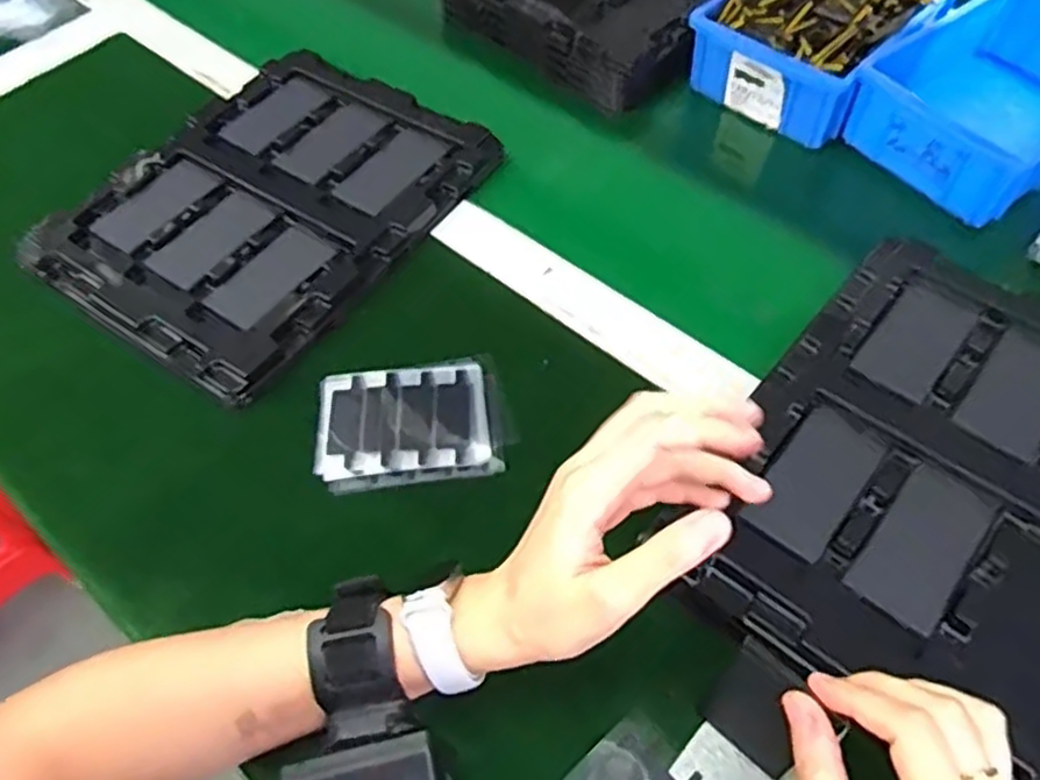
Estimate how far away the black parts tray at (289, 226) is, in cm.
58.1
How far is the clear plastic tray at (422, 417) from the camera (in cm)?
48.3
